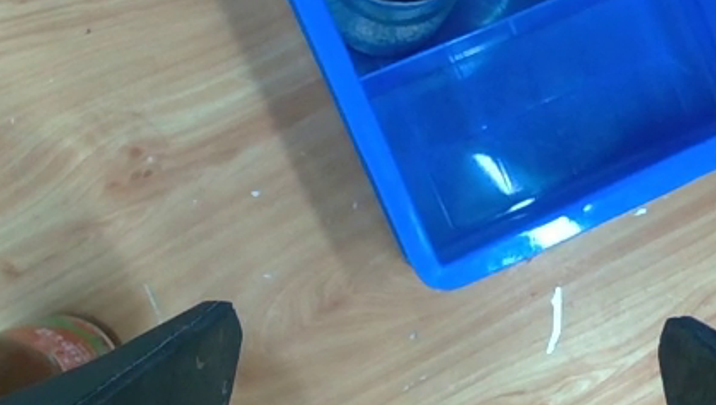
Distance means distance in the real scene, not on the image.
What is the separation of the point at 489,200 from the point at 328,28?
0.129 meters

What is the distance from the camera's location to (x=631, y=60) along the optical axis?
0.367 m

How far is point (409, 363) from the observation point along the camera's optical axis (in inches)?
14.26

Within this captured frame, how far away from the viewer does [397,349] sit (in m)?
0.362

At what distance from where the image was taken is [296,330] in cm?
36.1

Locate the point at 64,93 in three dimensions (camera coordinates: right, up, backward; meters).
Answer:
(-0.135, 0.050, -0.363)

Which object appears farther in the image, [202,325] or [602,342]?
[602,342]

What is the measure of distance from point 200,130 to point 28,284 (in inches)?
4.17

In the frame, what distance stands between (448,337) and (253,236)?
0.107m

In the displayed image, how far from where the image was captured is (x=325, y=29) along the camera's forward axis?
0.280 meters

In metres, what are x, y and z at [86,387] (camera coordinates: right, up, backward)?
(-0.036, -0.025, -0.103)

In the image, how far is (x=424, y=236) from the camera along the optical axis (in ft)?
0.917

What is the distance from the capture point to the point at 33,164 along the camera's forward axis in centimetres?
36.1

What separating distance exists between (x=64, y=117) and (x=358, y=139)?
0.523 ft

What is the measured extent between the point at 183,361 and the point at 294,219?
240mm

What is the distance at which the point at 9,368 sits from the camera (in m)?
0.256

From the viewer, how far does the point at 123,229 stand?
36.1 centimetres

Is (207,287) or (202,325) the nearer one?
(202,325)

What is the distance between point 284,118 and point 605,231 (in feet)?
0.560

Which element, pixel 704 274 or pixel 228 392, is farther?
pixel 704 274

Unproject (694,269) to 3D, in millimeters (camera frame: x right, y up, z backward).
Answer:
(177, -35, -368)
